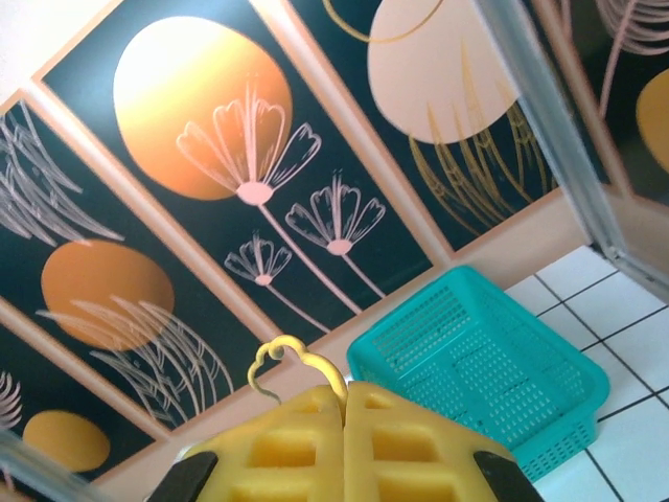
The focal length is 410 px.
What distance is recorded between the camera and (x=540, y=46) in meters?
0.563

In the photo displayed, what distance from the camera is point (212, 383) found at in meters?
0.833

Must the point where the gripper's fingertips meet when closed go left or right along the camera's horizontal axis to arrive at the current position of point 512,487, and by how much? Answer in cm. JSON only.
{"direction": "right", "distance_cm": 2.2}

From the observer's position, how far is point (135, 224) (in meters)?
0.686

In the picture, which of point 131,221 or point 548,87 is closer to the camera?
point 548,87

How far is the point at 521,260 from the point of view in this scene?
2.471 ft

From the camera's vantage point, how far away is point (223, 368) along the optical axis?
2.690 feet

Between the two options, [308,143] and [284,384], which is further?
[284,384]

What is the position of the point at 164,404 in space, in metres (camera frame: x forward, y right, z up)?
(0.850, -0.351, -0.308)

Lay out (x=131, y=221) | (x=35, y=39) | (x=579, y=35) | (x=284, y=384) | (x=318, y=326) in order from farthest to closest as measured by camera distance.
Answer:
1. (x=284, y=384)
2. (x=318, y=326)
3. (x=131, y=221)
4. (x=35, y=39)
5. (x=579, y=35)

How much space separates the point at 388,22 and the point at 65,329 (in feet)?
2.515

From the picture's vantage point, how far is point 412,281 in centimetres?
76.0

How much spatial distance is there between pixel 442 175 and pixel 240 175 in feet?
1.078

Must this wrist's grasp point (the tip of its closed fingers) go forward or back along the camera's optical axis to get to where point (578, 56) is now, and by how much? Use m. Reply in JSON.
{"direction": "forward", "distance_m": 0.414}

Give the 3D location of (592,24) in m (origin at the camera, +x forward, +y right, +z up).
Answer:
(0.454, 0.286, 0.256)

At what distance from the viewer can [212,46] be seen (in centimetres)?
58.2

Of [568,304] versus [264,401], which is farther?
[264,401]

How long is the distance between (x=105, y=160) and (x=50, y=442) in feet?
2.131

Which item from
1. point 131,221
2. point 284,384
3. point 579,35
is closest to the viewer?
point 579,35

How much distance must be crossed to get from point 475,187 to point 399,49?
0.251m

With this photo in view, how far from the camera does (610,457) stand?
17.83 inches

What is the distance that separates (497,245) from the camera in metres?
0.738

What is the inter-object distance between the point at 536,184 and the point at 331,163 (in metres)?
0.350

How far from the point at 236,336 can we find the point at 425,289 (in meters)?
0.365

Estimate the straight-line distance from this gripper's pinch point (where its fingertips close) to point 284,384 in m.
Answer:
0.790

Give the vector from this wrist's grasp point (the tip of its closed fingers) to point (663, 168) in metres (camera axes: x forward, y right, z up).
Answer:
(0.400, 0.395, 0.139)

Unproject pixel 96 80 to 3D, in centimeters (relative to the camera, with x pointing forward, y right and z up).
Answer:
(59.1, -34.3, 25.3)
